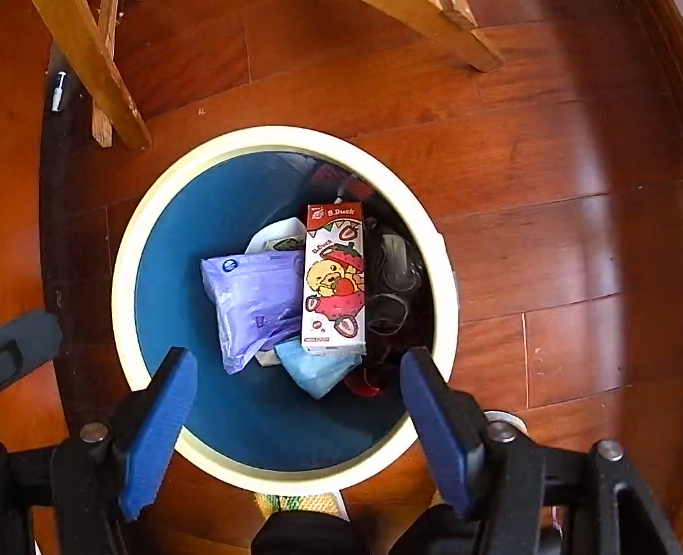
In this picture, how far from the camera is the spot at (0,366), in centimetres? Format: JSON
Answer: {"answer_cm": 9.0}
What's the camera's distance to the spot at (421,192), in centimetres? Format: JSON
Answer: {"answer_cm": 45.3}
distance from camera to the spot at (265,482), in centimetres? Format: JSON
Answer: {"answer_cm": 23.0}
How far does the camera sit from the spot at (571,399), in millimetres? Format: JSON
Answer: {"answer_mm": 432}
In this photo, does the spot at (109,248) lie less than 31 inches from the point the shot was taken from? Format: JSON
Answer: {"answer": true}
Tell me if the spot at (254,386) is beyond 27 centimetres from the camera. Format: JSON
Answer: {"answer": true}
